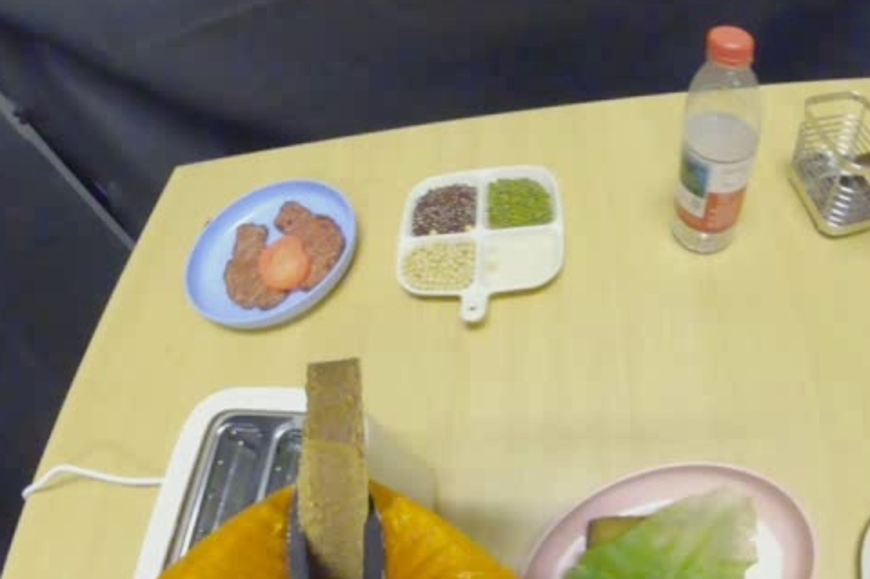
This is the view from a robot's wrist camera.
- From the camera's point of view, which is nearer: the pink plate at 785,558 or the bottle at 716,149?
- Pretty sure it's the pink plate.
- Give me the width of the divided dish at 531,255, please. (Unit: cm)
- Close to 16 centimetres.
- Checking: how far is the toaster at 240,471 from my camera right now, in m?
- Around 0.32 metres.
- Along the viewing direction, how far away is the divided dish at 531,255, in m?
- Its depth is about 0.52 metres.
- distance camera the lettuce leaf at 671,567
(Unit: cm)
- 28 centimetres, roughly.
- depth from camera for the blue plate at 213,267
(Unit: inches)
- 25 inches or so.
